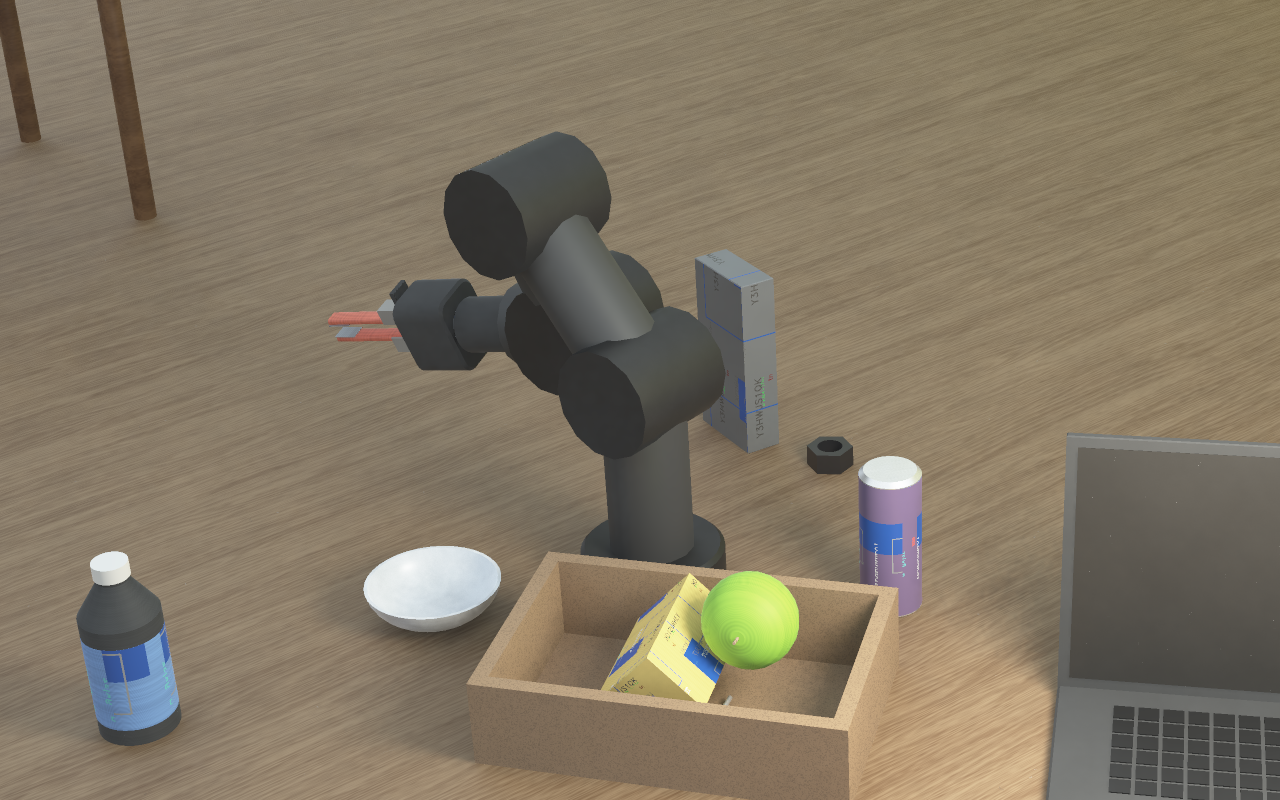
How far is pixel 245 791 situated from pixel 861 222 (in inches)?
47.57

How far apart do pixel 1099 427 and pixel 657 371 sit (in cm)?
55.2

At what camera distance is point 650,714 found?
1.693 m

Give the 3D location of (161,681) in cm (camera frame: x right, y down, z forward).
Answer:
(-38.5, 22.7, 180.3)

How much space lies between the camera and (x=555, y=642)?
1.895 meters

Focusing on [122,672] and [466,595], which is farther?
[466,595]

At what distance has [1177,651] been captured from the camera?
175.6cm

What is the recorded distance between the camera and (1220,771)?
5.513 ft

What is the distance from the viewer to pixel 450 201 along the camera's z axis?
1897 mm

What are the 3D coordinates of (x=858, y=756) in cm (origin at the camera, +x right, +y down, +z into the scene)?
(16.6, 27.0, 169.9)

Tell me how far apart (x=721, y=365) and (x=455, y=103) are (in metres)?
1.332

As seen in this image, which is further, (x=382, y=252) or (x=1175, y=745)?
(x=382, y=252)

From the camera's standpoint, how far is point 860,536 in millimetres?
1894

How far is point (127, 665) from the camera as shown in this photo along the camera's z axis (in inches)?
70.01

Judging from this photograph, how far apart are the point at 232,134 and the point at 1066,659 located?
5.515ft

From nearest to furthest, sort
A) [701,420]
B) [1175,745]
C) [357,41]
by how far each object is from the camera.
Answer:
1. [1175,745]
2. [701,420]
3. [357,41]

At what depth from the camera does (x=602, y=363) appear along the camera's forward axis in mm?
1850
